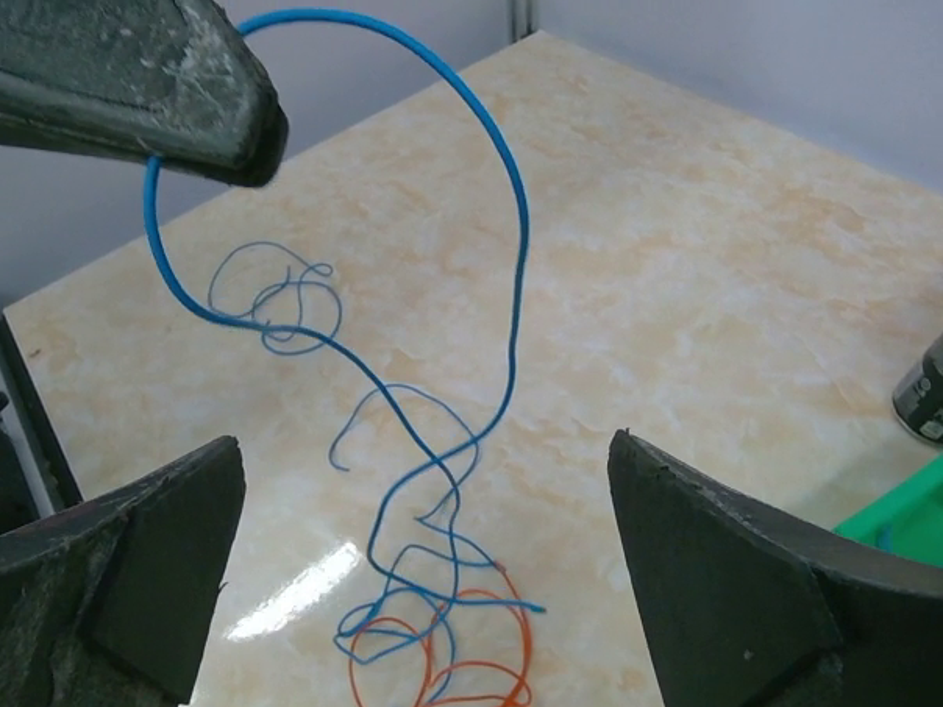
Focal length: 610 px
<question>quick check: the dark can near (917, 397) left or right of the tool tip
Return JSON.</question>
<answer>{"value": "right"}</answer>
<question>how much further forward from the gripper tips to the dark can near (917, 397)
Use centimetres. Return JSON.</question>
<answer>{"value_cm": 14.8}</answer>
